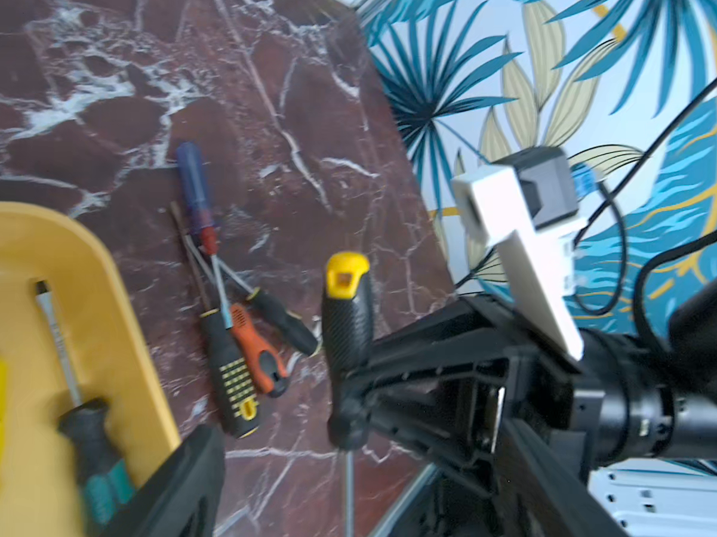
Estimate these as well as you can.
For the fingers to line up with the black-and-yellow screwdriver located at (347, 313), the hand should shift 0.5 cm left.
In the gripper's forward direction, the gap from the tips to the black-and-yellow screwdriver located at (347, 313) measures 8.3 cm.
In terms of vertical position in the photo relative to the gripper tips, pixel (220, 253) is further up.
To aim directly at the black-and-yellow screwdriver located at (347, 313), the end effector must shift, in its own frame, down.
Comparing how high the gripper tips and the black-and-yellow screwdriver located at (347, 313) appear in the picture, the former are lower.
